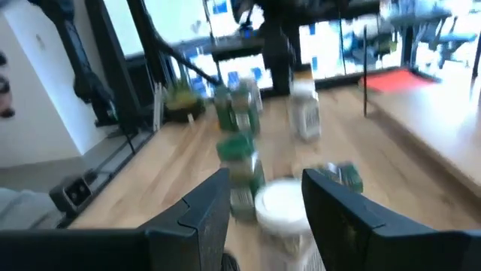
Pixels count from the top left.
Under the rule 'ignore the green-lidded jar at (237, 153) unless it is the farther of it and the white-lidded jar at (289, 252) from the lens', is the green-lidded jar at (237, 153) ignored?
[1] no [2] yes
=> 1
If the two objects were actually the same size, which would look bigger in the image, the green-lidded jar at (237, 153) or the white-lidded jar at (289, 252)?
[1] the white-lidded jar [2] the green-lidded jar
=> 1
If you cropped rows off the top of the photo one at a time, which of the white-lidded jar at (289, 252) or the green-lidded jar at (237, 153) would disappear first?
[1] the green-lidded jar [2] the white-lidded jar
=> 1
